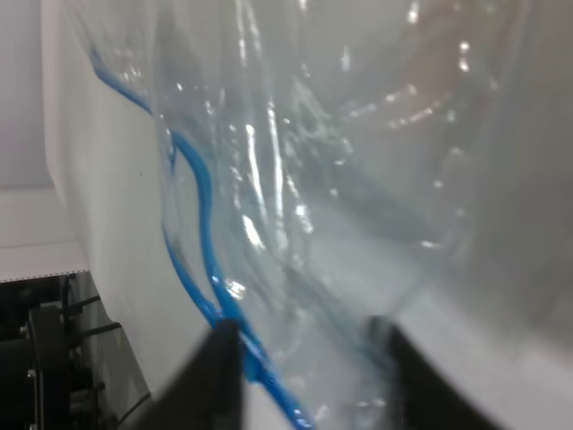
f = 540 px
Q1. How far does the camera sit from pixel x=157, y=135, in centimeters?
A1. around 38.1 centimeters

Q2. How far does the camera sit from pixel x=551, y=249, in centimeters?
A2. around 15.9 centimeters

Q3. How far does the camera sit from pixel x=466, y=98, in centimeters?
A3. around 18.1 centimeters

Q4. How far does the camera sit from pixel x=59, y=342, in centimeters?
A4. around 53.9 centimeters

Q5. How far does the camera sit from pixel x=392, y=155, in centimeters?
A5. around 20.8 centimeters

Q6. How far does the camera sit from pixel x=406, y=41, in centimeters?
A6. around 20.0 centimeters

